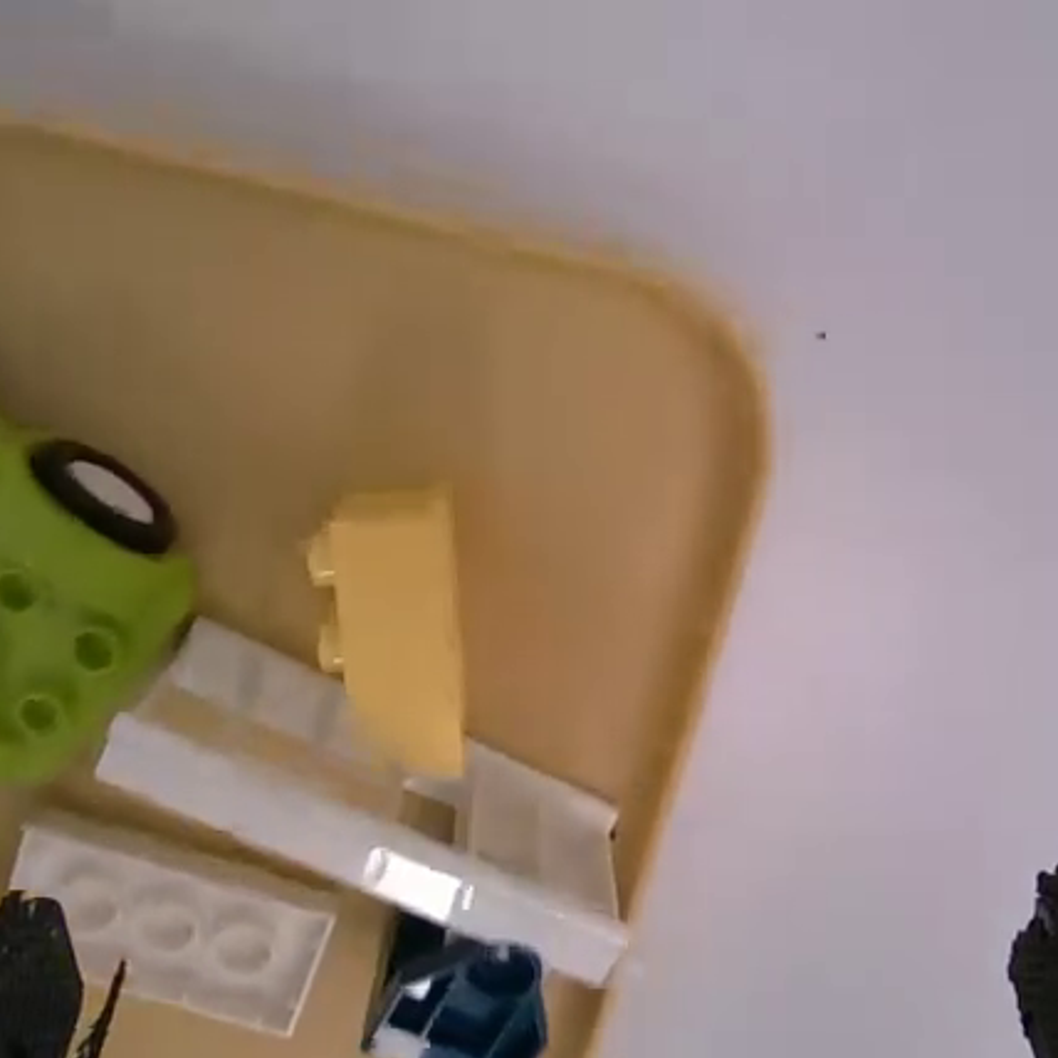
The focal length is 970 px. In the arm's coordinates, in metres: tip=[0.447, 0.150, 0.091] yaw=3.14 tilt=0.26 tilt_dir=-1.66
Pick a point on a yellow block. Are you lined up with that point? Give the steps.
Yellow block: at (394, 624)
Where the gripper would land: (522, 664)
Offset right in the picture: about -0.022 m
Offset up in the picture: about 0.015 m
Picture right, in the arm's axes = (cos(yaw), sin(yaw)) = (cos(3.14), sin(3.14)) = (-1.000, 0.002)
Picture up, in the arm's axes = (-sin(yaw), cos(yaw)) = (-0.002, -1.000)
Move = offset right * picture right + offset up * picture up = -0.022 * (-1.000, 0.002) + 0.015 * (-0.002, -1.000) = (0.022, -0.015) m
Target = tip + move = (0.447, 0.150) + (0.022, -0.015) = (0.469, 0.135) m
Distance to move = sqrt(0.022^2 + (-0.015)^2) = 0.027 m
Lined up (within 0.02 m)? 0.027 >= 0.02, so no
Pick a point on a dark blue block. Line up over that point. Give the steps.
Dark blue block: at (461, 1012)
Where the gripper would land: (522, 664)
Offset right in the picture: about -0.013 m
Offset up in the picture: about -0.064 m
Picture right, in the arm's axes = (cos(yaw), sin(yaw)) = (cos(3.14), sin(3.14)) = (-1.000, 0.002)
Picture up, in the arm's axes = (-sin(yaw), cos(yaw)) = (-0.002, -1.000)
Move = offset right * picture right + offset up * picture up = -0.013 * (-1.000, 0.002) + (-0.064) * (-0.002, -1.000) = (0.013, 0.064) m
Target = tip + move = (0.447, 0.150) + (0.013, 0.064) = (0.460, 0.214) m
Distance to move = sqrt(0.013^2 + 0.064^2) = 0.065 m
Lined up to begin with (within 0.02 m)? 0.065 >= 0.02, so no
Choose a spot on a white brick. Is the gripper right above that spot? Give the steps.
White brick: at (174, 923)
Where the gripper would land: (522, 664)
Offset right in the picture: about -0.075 m
Offset up in the picture: about -0.054 m
Picture right, in the arm's axes = (cos(yaw), sin(yaw)) = (cos(3.14), sin(3.14)) = (-1.000, 0.002)
Picture up, in the arm's axes = (-sin(yaw), cos(yaw)) = (-0.002, -1.000)
Move = offset right * picture right + offset up * picture up = -0.075 * (-1.000, 0.002) + (-0.054) * (-0.002, -1.000) = (0.075, 0.054) m
Target = tip + move = (0.447, 0.150) + (0.075, 0.054) = (0.522, 0.204) m
Distance to move = sqrt(0.075^2 + 0.054^2) = 0.092 m
Lined up (within 0.02 m)? 0.092 >= 0.02, so no
